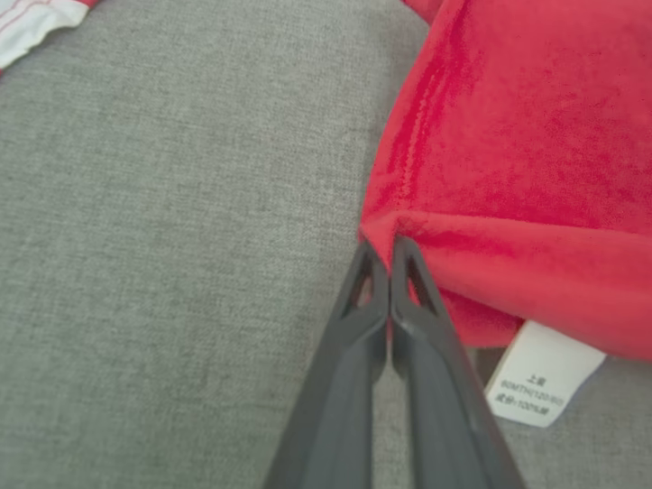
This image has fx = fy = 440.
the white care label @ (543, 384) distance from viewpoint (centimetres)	12.3
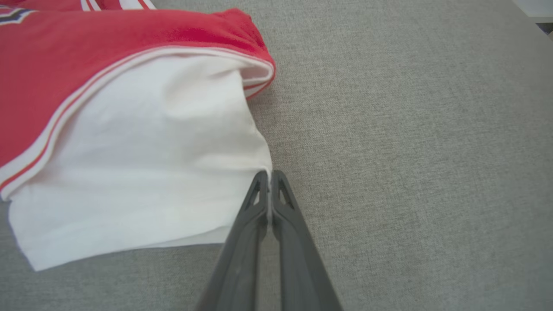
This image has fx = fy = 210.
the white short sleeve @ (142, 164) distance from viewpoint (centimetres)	11.5
